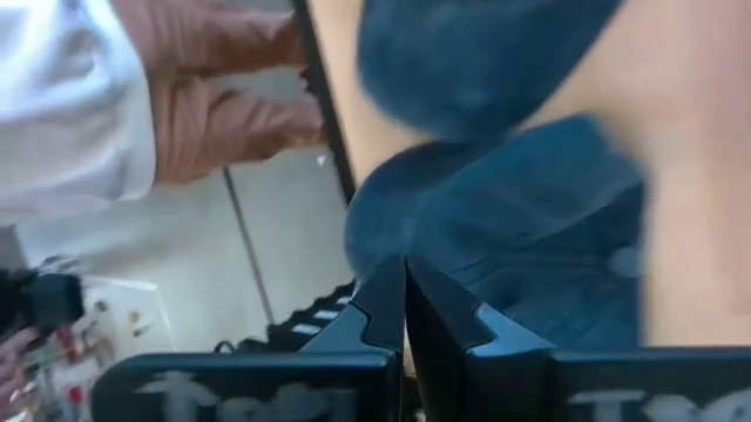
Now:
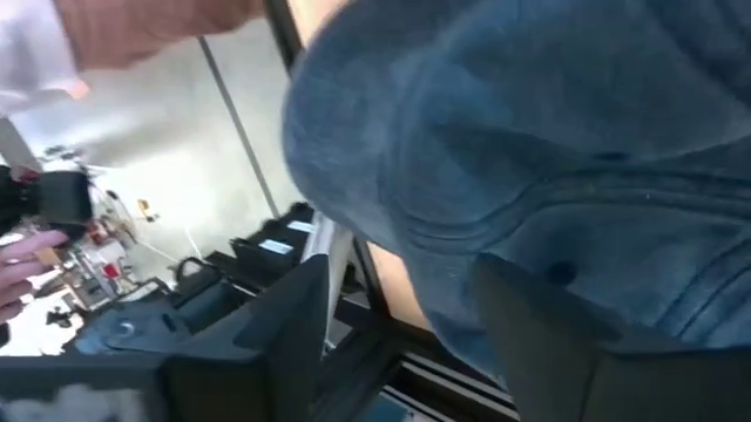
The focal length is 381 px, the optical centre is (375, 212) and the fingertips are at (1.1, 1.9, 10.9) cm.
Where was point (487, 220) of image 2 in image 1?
[465, 269]
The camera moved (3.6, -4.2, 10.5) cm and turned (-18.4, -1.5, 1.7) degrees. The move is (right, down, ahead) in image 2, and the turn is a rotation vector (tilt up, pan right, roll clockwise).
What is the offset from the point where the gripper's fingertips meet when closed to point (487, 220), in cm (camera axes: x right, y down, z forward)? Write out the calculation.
Match in image 1: (465, 269)
Lens distortion: small
Without the rotation = (465, 269) rotated by (18.4, 1.5, -1.7) degrees = (476, 143)
Shift in y = 143 - 220 = -77 px
Pixels from centre = 143 - 212 = -69 px
Depth = (focal length · move down - pixels from centre · move ahead) / shift = (381 · (-4.2) - (-69) · 10.5) / (-77) = (-1600.2 - (-724.5)) / (-77) = -875.7 / (-77) = 11.4 cm
Right of the camera = (x - centre x) · depth / focal length = (487 - 375) · 11.4 / 381 = 3.4 cm
Down from the camera = (y - centre y) · depth / focal length = (220 - 212) · 11.4 / 381 = 0.2 cm
Offset = (right, down, depth) - fingertips = (3.4, 0.2, 11.4) - (1.1, 1.9, 10.9) = (2.3, -1.7, 0.5) cm
Between the fingers? maybe
